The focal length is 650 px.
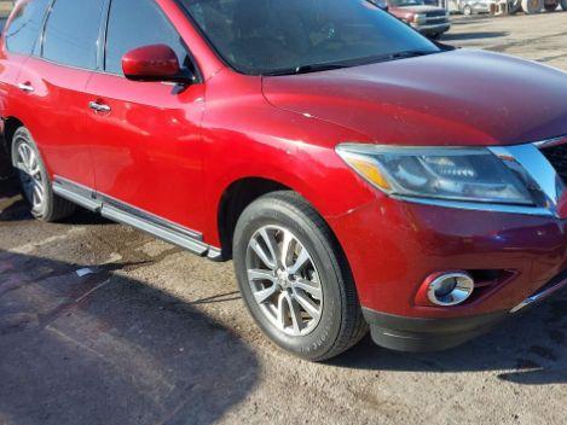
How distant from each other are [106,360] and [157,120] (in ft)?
4.27

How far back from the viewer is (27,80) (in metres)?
5.03

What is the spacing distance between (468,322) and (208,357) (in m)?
1.34

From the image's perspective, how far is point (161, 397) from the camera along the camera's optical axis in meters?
3.01

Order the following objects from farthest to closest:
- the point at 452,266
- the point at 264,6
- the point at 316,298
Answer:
the point at 264,6
the point at 316,298
the point at 452,266

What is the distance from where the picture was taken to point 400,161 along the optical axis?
257 cm

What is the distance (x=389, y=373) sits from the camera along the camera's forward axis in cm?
306

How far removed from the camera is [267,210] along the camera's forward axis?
3016mm

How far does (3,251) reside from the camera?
16.4 ft

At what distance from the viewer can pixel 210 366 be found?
3.21m

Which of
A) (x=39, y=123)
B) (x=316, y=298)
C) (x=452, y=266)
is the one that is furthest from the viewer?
(x=39, y=123)

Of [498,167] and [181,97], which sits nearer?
[498,167]

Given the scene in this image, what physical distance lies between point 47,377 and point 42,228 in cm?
246

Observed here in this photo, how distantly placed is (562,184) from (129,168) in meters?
2.47

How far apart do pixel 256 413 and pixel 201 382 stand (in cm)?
38

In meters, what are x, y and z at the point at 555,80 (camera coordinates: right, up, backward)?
(1.41, 0.69, -3.29)

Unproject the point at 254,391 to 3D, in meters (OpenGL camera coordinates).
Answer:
(-0.13, -0.82, -3.00)

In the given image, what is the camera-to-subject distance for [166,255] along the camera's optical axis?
4682mm

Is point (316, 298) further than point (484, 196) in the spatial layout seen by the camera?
Yes

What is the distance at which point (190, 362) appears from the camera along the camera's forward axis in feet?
10.7

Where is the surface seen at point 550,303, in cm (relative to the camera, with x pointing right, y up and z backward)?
(146, -50, -350)

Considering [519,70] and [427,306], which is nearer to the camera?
[427,306]

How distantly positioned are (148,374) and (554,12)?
36150 millimetres
